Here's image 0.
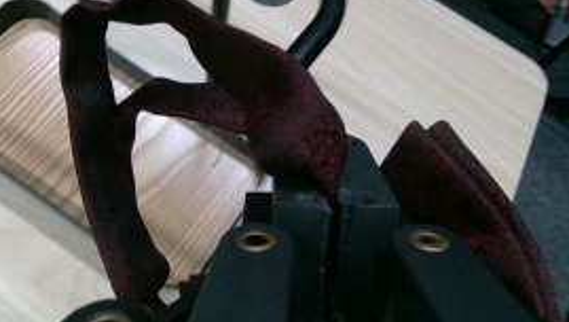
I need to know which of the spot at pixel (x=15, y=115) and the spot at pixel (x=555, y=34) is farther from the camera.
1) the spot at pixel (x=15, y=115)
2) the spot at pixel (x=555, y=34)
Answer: 2
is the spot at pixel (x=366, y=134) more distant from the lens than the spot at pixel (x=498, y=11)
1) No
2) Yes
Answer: 1
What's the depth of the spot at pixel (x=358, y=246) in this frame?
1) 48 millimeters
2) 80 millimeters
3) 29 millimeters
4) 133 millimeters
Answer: 2
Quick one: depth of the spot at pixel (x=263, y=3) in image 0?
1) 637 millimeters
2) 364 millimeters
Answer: 2
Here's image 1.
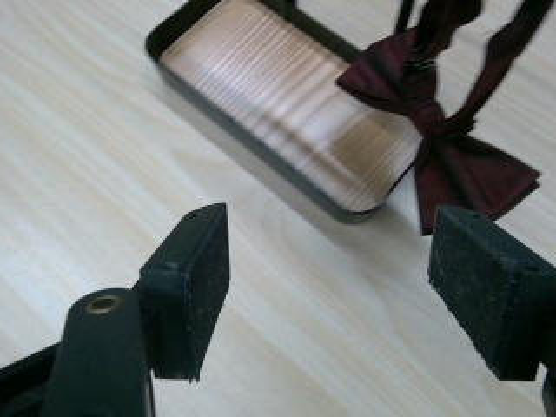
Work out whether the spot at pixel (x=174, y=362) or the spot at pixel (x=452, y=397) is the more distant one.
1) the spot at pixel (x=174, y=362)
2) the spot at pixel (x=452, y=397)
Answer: 2
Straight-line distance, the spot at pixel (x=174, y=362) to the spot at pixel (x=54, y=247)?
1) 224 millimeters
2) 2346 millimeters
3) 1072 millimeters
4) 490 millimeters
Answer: 1
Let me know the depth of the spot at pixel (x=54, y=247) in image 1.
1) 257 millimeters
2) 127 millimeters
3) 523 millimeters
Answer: 1
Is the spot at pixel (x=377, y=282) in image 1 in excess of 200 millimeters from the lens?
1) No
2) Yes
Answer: 2
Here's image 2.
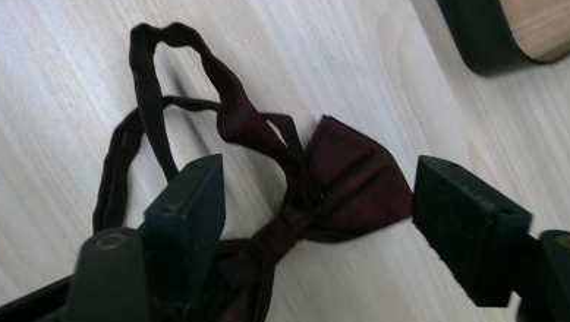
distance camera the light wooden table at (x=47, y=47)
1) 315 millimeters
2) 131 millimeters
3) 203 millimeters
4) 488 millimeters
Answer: 2
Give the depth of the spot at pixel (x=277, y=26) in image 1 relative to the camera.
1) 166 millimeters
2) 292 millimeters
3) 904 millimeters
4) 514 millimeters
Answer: 2
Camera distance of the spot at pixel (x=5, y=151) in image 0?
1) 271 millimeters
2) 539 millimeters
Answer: 1
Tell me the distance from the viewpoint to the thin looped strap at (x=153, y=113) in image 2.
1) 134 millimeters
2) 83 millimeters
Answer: 1
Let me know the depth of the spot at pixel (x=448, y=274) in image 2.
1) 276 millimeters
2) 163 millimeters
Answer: 2
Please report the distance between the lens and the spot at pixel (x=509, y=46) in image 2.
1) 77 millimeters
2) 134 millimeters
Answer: 2
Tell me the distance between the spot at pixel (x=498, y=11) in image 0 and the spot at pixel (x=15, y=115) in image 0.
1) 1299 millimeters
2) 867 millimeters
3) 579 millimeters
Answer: 1
